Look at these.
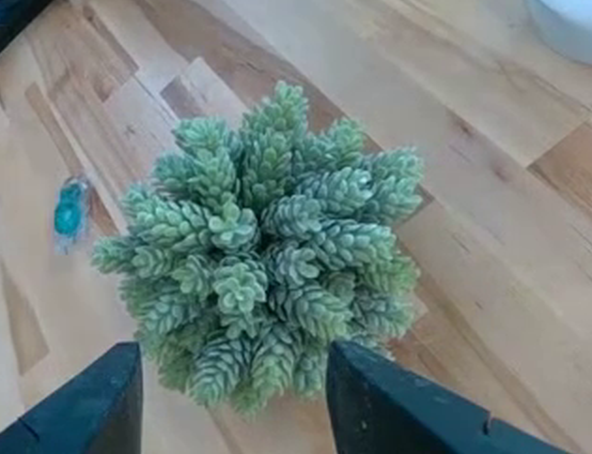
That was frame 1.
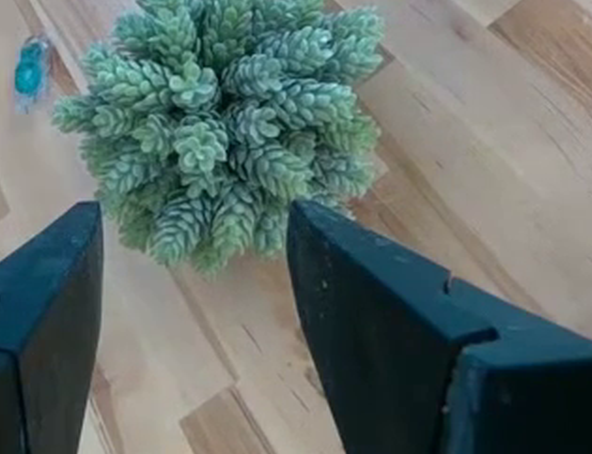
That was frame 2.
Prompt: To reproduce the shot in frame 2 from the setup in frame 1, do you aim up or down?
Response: Down

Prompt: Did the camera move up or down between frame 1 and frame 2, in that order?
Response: Down

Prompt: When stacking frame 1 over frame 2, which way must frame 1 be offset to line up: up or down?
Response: Up

